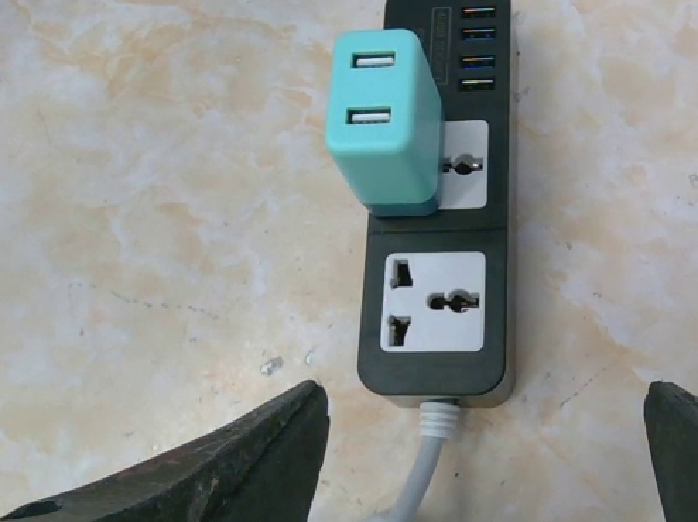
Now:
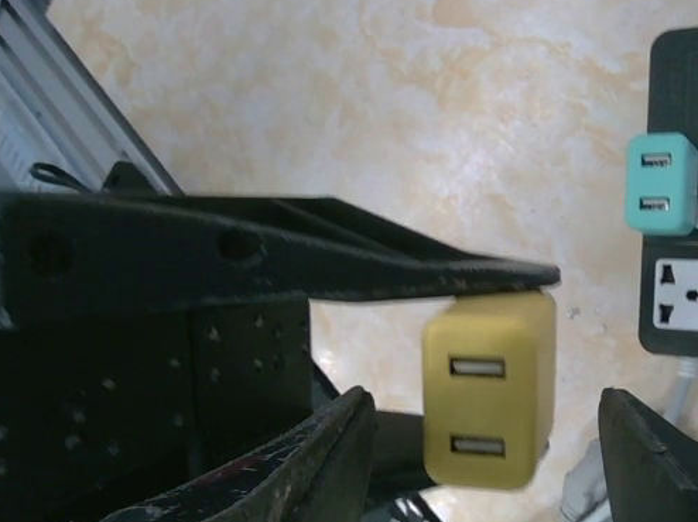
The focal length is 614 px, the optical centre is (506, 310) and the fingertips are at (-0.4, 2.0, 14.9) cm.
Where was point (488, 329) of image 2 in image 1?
out of view
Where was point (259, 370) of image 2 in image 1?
out of view
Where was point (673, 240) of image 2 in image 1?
[409, 223]
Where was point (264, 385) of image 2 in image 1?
out of view
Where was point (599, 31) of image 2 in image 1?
[332, 15]
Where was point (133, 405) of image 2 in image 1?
out of view
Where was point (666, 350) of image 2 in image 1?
[400, 389]
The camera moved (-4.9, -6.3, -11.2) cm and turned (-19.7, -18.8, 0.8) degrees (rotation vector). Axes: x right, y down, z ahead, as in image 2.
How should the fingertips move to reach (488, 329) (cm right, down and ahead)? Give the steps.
In image 1: out of view, so can't triangulate
Depth by eye ≈ 13.0 cm
Right of the camera = (x − centre x) × depth / focal length = (488 − 506) × 13.0 / 614 = -0.4 cm
Down from the camera = (y − centre y) × depth / focal length = (329 − 310) × 13.0 / 614 = 0.4 cm
Offset = (right, down, depth) − fingertips = (-0.4, 0.4, 13.0) − (-0.4, 2.0, 14.9) = (0.0, -1.6, -1.9) cm
Is that point where the fingertips would close? no
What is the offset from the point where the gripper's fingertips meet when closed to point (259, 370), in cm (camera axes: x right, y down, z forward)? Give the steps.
In image 1: out of view, so can't triangulate
Depth by eye ≈ 17.4 cm
Right of the camera = (x − centre x) × depth / focal length = (259 − 506) × 17.4 / 614 = -7.0 cm
Down from the camera = (y − centre y) × depth / focal length = (370 − 310) × 17.4 / 614 = 1.7 cm
Offset = (right, down, depth) − fingertips = (-7.0, 1.7, 17.4) − (-0.4, 2.0, 14.9) = (-6.6, -0.3, 2.5) cm
Is that point where the fingertips would close? no
